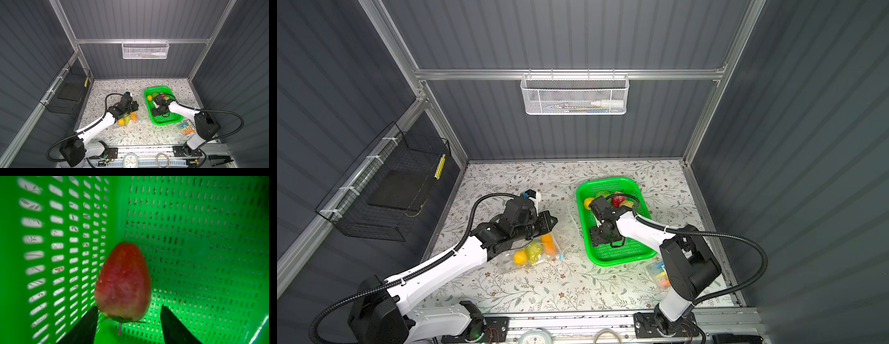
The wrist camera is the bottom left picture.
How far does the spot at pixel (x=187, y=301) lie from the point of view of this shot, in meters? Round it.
In camera coordinates, the spot at pixel (x=187, y=301) has a depth of 0.12 meters.
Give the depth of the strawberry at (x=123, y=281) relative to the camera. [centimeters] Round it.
The z-distance from the camera to the strawberry at (x=123, y=281) is 9 centimeters.
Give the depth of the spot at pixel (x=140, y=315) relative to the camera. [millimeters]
Relative to the camera, the spot at pixel (x=140, y=315) sits at a depth of 93 millimeters.
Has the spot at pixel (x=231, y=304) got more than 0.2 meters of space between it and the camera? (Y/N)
N
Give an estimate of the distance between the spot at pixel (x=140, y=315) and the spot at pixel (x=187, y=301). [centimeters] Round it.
A string stretched from the spot at pixel (x=140, y=315) to the spot at pixel (x=187, y=301) would measure 7 centimeters.
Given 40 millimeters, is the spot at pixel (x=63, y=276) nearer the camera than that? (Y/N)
N
